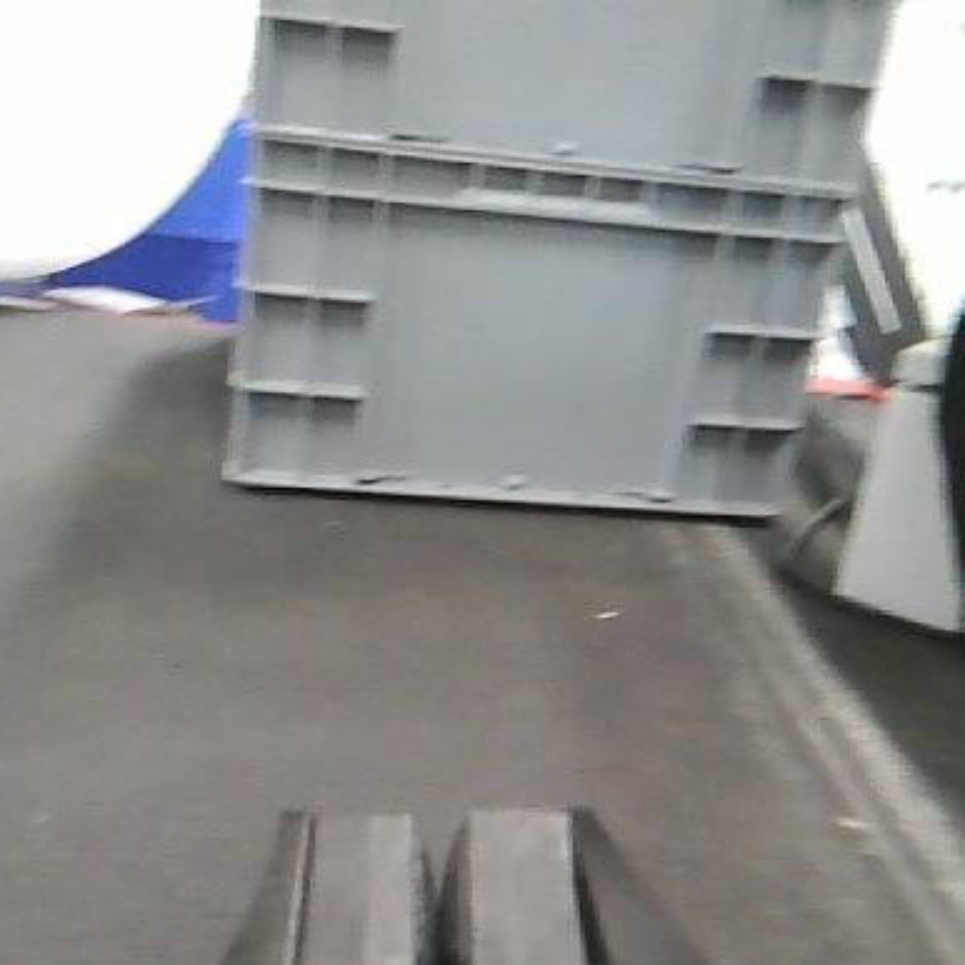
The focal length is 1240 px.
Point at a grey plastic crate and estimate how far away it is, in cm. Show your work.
Position in the image: (471, 326)
Endpoints: (242, 306), (805, 358)
Size in pixels = sqrt((805 - 242)^2 + (358 - 306)^2) = 565 px
Actual size: about 38.3 cm
Depth = focal length * actual size / size in pixels = 1240 * 38.3 / 565 = 84.1 cm
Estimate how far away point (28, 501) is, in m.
0.793
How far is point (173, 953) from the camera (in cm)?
40.0
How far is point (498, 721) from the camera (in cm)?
57.6
